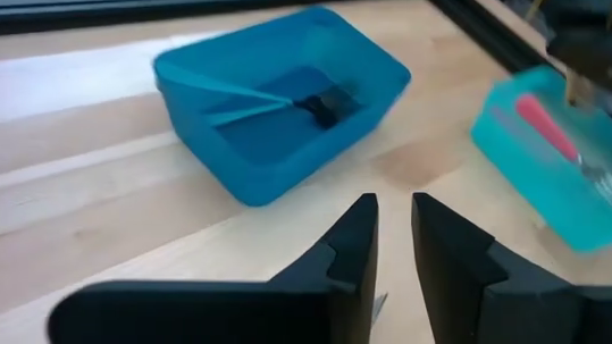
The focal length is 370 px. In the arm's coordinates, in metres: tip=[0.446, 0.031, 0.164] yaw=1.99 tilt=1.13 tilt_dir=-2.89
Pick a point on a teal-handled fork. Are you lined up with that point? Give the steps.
Teal-handled fork: pixel (266, 109)
Where the gripper would land, going straight down: below the image
Offset right in the image ≈ -0.047 m
Offset up in the image ≈ 0.193 m
Image right, in the arm's axes = (cos(yaw), sin(yaw)) = (cos(1.99), sin(1.99)) = (-0.407, 0.913)
Image up, in the arm's axes = (-sin(yaw), cos(yaw)) = (-0.913, -0.407)
Move = offset right * image right + offset up * image up = -0.047 * (-0.407, 0.913) + 0.193 * (-0.913, -0.407) = (-0.157, -0.121) m
Goal = tip + move = (0.446, 0.031) + (-0.157, -0.121) = (0.289, -0.090) m
Distance to move = sqrt((-0.157)^2 + (-0.121)^2) = 0.198 m
Lined up (within 0.02 m)? 0.198 >= 0.02, so no
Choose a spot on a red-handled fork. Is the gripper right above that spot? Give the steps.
Red-handled fork: pixel (554, 133)
Where the gripper would land, going straight down: below the image
Offset right in the image ≈ 0.208 m
Offset up in the image ≈ 0.176 m
Image right, in the arm's axes = (cos(yaw), sin(yaw)) = (cos(1.99), sin(1.99)) = (-0.407, 0.913)
Image up, in the arm's axes = (-sin(yaw), cos(yaw)) = (-0.913, -0.407)
Move = offset right * image right + offset up * image up = 0.208 * (-0.407, 0.913) + 0.176 * (-0.913, -0.407) = (-0.245, 0.118) m
Goal = tip + move = (0.446, 0.031) + (-0.245, 0.118) = (0.201, 0.149) m
Distance to move = sqrt((-0.245)^2 + 0.118^2) = 0.272 m
Lined up (within 0.02 m)? 0.272 >= 0.02, so no
